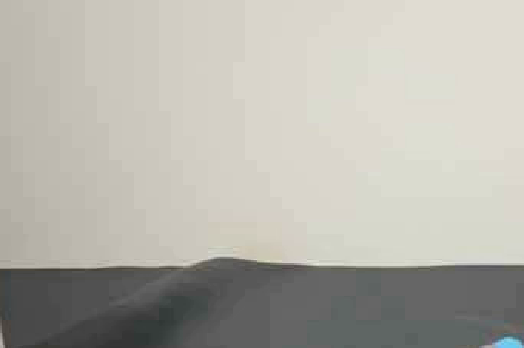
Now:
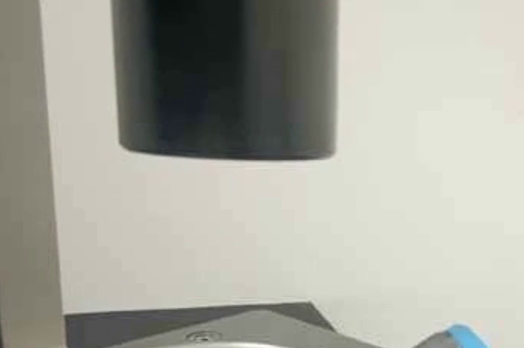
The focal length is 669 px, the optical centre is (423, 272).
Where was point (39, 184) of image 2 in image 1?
out of view
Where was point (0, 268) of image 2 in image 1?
out of view
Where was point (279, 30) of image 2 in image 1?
out of view
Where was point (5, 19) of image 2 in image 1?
out of view
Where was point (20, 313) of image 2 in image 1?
out of view
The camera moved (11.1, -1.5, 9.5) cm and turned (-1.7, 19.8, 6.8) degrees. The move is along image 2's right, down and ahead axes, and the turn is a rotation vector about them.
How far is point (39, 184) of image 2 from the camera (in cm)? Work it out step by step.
Same point in image 1: out of view, so can't triangulate
Depth by eye: about 23.1 cm
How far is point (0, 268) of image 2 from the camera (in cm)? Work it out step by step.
Same point in image 1: out of view, so can't triangulate
Depth by eye: about 22.5 cm
